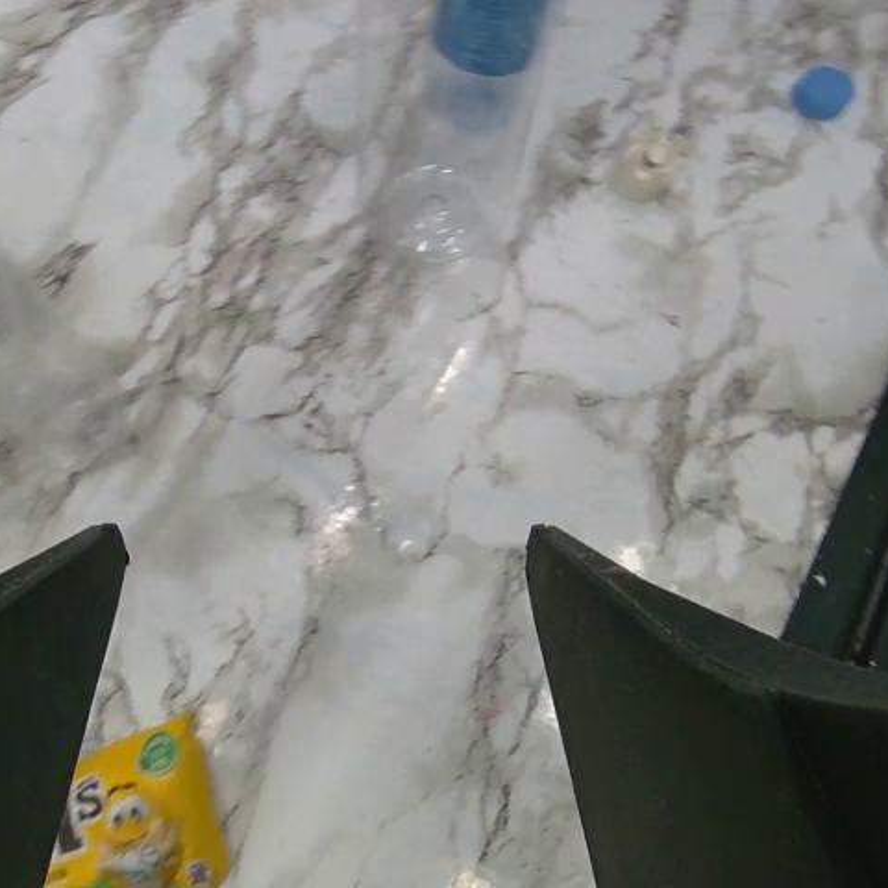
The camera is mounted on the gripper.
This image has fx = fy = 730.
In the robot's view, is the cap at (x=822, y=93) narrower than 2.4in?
Yes.
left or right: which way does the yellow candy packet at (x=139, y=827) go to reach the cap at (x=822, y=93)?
right
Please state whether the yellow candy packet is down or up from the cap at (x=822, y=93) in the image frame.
down
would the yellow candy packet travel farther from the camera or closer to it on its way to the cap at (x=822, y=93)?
farther
